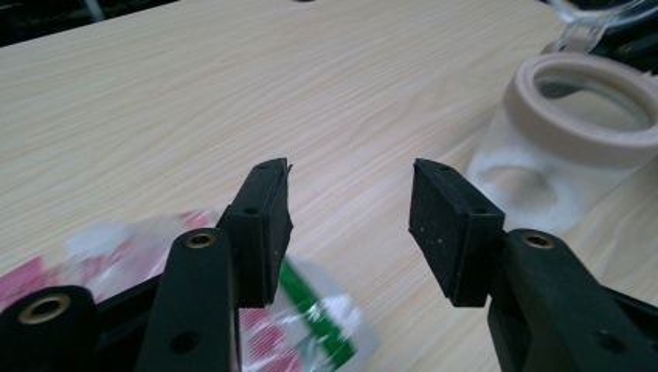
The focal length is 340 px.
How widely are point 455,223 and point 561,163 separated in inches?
5.44

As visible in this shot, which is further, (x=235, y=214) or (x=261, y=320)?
(x=261, y=320)

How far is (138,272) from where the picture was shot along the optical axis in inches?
5.97

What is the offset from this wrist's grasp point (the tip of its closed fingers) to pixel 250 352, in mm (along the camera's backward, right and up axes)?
(-34, -44, -70)

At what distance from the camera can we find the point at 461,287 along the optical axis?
0.082 m

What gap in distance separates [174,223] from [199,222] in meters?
0.014

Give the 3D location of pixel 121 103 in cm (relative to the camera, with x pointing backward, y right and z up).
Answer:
(-31.1, -19.2, 7.7)

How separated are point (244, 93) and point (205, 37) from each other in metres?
0.121

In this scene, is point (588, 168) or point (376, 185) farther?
point (376, 185)

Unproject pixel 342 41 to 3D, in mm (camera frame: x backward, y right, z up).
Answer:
(-386, 15, 167)

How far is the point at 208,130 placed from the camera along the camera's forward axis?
0.946ft

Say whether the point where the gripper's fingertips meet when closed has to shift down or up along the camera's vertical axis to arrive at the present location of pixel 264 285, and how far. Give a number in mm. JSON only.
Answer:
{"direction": "down", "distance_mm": 22}

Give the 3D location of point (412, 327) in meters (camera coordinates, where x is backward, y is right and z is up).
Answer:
(-0.191, 0.047, -0.081)

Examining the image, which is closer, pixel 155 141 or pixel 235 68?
pixel 155 141

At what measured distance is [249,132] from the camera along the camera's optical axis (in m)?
0.288

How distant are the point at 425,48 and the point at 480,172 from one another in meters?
0.206

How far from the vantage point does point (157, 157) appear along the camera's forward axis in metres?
0.269

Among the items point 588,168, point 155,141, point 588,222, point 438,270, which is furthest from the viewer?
point 155,141

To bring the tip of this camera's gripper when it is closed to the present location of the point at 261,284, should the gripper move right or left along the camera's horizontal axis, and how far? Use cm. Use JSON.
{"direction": "left", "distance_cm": 2.6}

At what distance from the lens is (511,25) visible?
0.417m

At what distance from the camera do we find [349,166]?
266 millimetres

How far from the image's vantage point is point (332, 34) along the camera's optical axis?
1.292 ft

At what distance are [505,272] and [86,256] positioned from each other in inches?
7.80

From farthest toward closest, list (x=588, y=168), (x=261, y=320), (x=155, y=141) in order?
(x=155, y=141), (x=588, y=168), (x=261, y=320)

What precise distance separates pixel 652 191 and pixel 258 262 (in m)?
0.318

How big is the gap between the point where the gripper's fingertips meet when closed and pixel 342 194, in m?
0.138

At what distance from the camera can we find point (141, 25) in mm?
402
